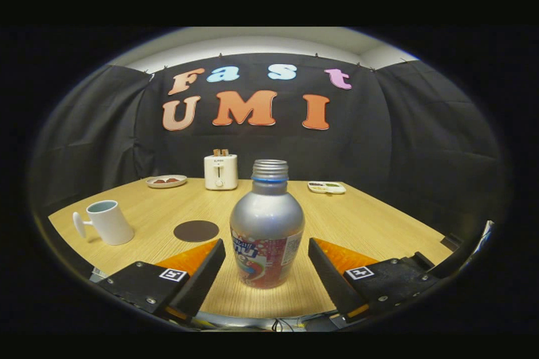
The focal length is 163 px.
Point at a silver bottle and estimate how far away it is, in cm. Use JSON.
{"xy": [267, 229], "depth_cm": 13.4}
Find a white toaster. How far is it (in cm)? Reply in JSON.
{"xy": [221, 171], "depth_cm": 63.1}
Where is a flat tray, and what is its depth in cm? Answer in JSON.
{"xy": [326, 187], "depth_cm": 68.4}
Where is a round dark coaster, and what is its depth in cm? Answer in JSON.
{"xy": [196, 231], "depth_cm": 31.5}
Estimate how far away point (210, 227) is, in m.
0.337
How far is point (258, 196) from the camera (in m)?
0.146
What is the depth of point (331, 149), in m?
0.832
